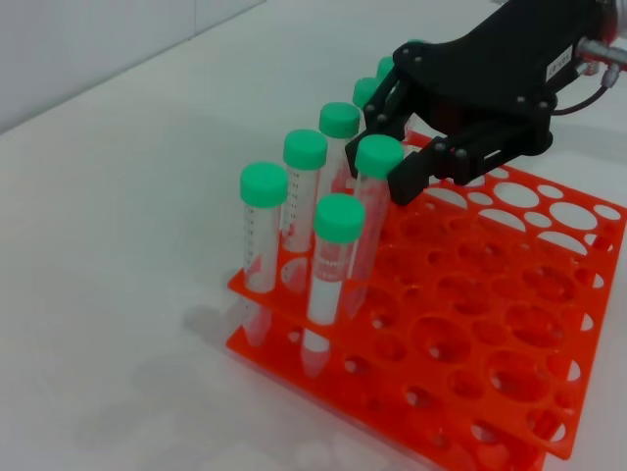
The physical width of the green cap @ (340, 213) comes out to 2cm.
The green cap @ (340, 213) is at a depth of 24cm.
